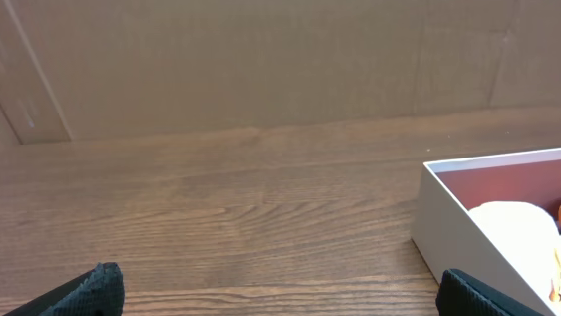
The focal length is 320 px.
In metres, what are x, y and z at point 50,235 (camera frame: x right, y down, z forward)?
(-0.280, 0.095, 0.391)

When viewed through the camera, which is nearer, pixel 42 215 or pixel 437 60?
pixel 42 215

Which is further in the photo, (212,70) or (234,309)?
(212,70)

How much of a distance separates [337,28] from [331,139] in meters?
0.182

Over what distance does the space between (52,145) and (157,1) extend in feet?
1.182

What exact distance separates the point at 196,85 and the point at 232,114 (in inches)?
3.21

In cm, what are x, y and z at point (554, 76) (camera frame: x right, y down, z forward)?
(49.4, -14.7, 57.6)

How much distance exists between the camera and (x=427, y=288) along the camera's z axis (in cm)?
28.1

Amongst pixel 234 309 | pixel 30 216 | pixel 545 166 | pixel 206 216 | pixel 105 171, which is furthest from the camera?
pixel 105 171

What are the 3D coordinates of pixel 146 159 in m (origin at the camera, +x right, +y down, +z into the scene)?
(-0.224, 0.004, 0.544)

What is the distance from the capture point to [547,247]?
0.227m

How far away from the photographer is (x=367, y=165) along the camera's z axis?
0.469 m

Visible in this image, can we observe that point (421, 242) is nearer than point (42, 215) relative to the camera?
Yes

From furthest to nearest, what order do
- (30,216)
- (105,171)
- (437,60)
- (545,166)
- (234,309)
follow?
(437,60), (105,171), (30,216), (545,166), (234,309)

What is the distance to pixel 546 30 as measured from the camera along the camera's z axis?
0.539 metres

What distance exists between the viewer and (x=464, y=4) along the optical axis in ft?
1.705

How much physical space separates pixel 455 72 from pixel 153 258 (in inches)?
22.28

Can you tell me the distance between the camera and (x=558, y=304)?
0.206 meters

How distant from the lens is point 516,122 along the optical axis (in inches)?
21.71

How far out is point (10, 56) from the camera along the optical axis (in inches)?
21.83

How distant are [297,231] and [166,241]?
0.148m

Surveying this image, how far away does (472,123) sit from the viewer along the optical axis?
56.3cm

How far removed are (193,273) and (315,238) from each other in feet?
0.427
